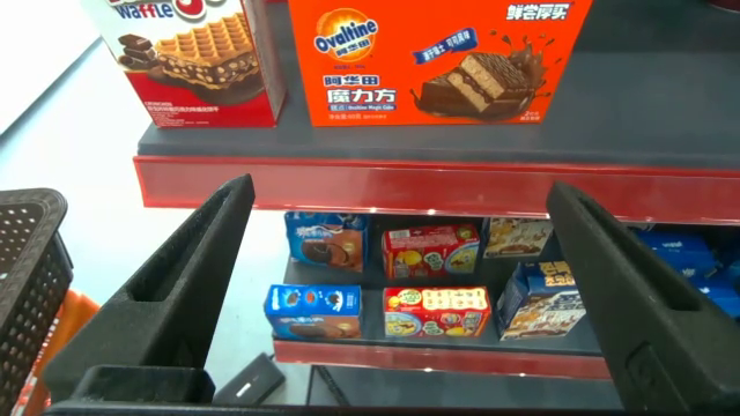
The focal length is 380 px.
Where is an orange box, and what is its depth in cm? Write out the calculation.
Pixel: (430, 61)
Edges: (301, 62), (565, 62)
Apparent size = 565 - 301 = 264 px
Physical size ≈ 16.8 cm
Depth = focal length * physical size / apparent size = 380 * 16.8 / 264 = 24.2 cm
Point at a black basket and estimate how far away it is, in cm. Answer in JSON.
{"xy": [35, 259], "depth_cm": 27.9}
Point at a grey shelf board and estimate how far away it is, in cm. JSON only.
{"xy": [643, 113], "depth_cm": 27.5}
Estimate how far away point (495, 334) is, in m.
0.560
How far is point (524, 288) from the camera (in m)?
0.477
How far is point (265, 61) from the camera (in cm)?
25.7
